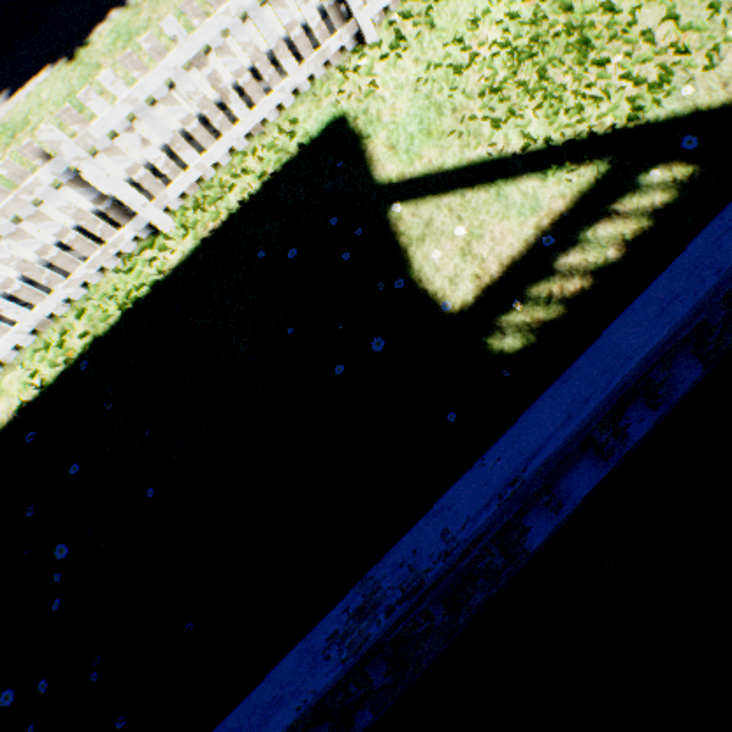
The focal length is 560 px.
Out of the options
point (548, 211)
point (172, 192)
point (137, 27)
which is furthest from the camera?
point (137, 27)

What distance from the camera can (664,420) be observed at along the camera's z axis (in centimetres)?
210

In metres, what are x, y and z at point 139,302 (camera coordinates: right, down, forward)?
(-1.90, -0.57, 4.91)

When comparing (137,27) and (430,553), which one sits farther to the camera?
(137,27)

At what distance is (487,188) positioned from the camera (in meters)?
3.90

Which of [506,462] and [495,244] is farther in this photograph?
[495,244]

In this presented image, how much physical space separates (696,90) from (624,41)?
69 cm

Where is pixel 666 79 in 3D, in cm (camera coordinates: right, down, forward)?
(210, -200, 355)

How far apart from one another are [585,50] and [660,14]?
2.03 feet

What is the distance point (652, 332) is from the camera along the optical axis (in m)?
1.20

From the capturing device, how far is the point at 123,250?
502 centimetres

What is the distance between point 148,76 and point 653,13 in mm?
3840

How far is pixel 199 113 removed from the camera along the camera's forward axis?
210 inches

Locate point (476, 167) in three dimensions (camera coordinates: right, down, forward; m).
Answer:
(0.83, -1.49, 3.99)

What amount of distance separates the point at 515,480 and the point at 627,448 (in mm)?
1015

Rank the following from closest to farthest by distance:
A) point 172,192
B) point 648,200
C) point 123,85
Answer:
point 648,200
point 123,85
point 172,192

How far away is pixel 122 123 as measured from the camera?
4.24 m

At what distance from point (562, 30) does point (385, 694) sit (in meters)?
4.46

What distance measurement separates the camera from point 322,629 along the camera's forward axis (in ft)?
4.28

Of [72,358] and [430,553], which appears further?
[72,358]

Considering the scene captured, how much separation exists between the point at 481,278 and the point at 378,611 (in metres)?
2.78

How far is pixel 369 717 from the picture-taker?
213cm

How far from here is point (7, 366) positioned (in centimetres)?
523
